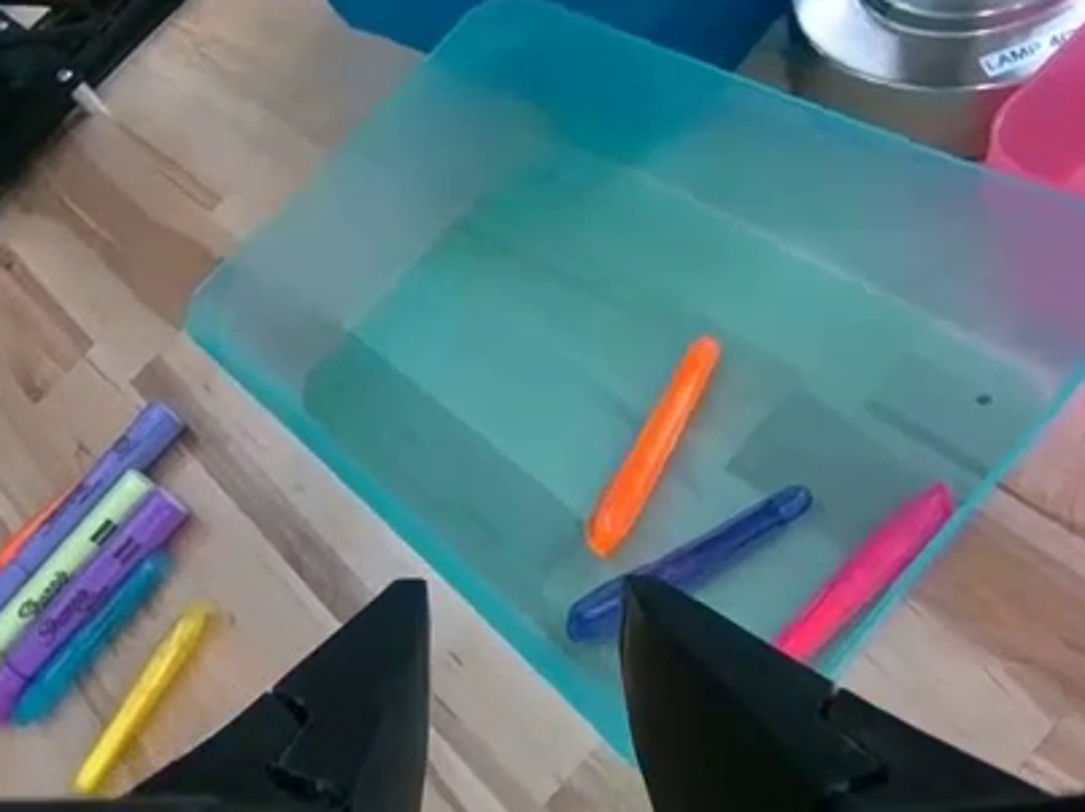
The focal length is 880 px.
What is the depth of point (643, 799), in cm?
26.4
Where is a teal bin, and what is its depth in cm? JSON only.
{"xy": [587, 203], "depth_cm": 36.7}
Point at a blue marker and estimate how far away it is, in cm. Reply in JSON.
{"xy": [52, 681], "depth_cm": 35.2}
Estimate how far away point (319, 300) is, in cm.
36.7
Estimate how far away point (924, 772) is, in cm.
6.1
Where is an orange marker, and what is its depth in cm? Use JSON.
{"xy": [659, 435], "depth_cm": 30.2}
